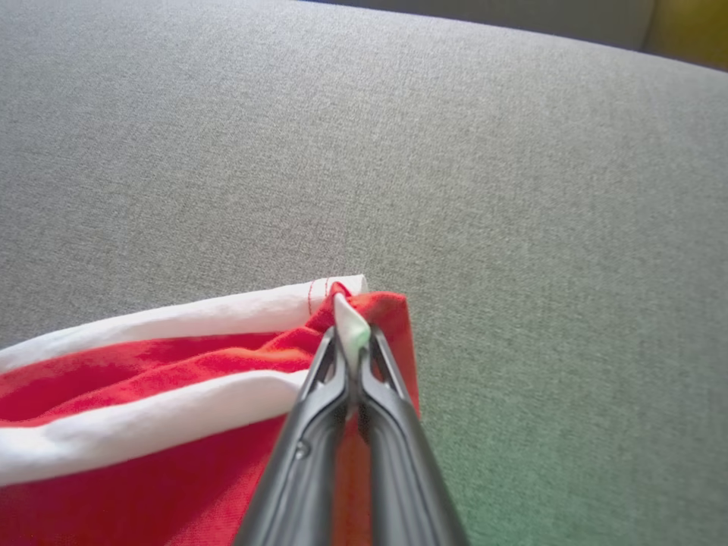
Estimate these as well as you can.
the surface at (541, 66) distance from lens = 214 millimetres
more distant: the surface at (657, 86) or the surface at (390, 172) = the surface at (657, 86)
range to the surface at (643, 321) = 153 millimetres
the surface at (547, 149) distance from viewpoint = 187 millimetres
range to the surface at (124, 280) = 151 millimetres
